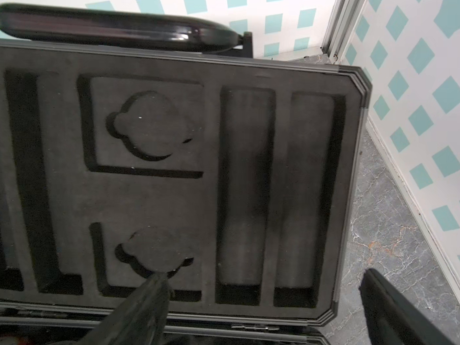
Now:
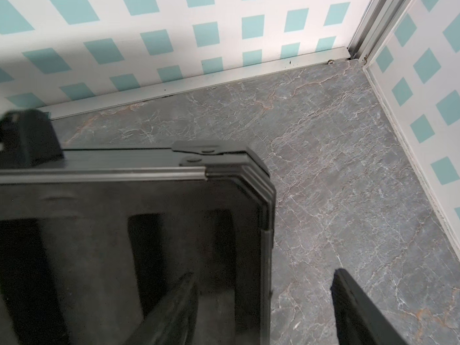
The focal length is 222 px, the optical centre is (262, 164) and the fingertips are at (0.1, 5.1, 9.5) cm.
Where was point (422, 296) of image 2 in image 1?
[374, 232]
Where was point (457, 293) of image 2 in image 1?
[404, 230]
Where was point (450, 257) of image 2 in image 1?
[399, 203]
